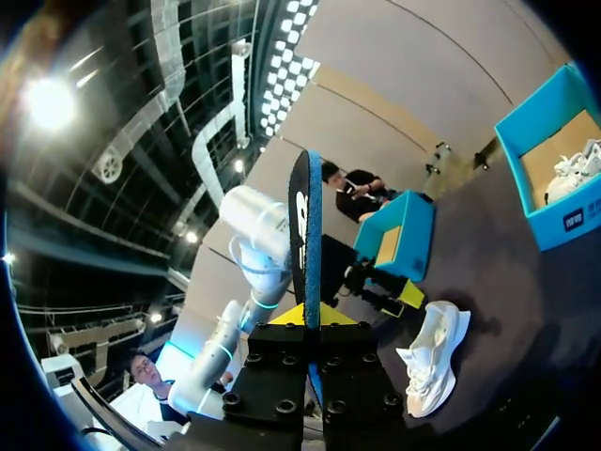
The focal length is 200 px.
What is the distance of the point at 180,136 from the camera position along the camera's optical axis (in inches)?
149.83

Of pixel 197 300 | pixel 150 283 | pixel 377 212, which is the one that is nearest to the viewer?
pixel 377 212

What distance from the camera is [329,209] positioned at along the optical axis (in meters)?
2.116

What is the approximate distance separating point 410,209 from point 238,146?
6.357 metres

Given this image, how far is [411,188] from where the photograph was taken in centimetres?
218.0

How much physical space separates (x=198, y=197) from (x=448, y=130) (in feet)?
19.920

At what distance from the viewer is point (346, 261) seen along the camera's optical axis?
287 millimetres

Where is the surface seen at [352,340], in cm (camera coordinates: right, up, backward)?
(1.6, -4.6, -7.3)

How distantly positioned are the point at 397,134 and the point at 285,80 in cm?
370.3

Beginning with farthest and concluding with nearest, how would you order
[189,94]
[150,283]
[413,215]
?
[150,283] > [189,94] > [413,215]

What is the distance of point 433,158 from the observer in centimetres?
211.6

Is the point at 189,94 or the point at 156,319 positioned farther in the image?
the point at 156,319

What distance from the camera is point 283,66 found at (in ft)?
11.620

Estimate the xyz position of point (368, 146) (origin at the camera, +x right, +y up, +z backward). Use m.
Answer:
(0.631, 0.981, -2.078)

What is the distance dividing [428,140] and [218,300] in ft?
10.023

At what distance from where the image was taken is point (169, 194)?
4.273 m

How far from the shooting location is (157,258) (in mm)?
4690

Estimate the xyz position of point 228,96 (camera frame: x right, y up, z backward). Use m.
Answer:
(-2.311, 3.653, -4.086)

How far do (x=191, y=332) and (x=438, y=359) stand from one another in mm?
2249

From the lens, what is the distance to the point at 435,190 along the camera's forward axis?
192.6 centimetres

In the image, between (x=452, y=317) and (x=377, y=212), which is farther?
(x=377, y=212)

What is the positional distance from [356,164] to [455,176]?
3.734 ft

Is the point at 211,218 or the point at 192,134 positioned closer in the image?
the point at 192,134
